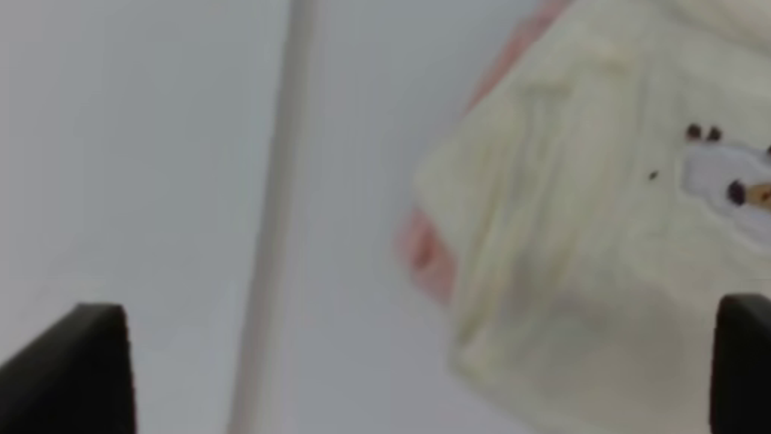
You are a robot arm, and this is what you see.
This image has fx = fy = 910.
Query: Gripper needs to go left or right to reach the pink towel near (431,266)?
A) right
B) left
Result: A)
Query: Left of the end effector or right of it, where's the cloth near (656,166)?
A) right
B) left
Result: A)
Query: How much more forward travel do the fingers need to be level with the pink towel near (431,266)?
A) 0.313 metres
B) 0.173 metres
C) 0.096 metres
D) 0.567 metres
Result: B)
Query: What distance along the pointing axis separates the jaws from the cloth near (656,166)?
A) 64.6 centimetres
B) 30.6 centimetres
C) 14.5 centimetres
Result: C)
